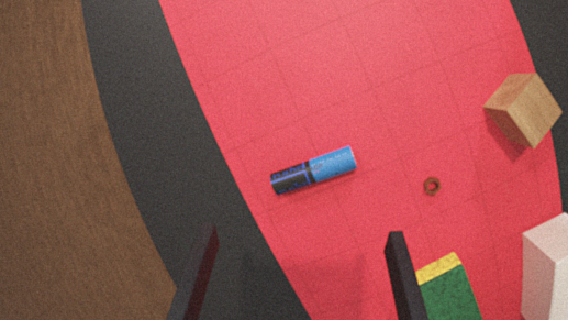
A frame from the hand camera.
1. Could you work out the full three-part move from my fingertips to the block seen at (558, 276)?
20.9 cm right; 8.4 cm down; 1.4 cm forward
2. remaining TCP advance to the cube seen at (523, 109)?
Around 8.0 cm
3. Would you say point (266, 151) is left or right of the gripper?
Left
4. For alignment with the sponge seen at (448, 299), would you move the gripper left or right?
Right
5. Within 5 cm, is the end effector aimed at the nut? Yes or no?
No
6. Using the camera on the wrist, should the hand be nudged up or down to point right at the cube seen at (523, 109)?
Up
